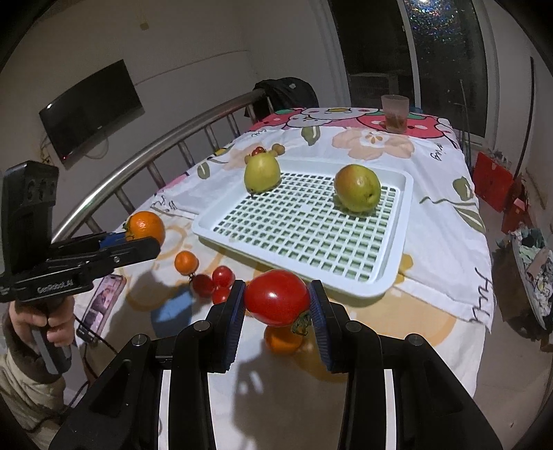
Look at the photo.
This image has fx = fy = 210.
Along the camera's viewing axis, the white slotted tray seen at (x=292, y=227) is 12 inches out.
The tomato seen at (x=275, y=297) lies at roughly 4 inches from the camera.
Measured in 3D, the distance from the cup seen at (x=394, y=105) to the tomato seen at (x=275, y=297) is 24 inches.
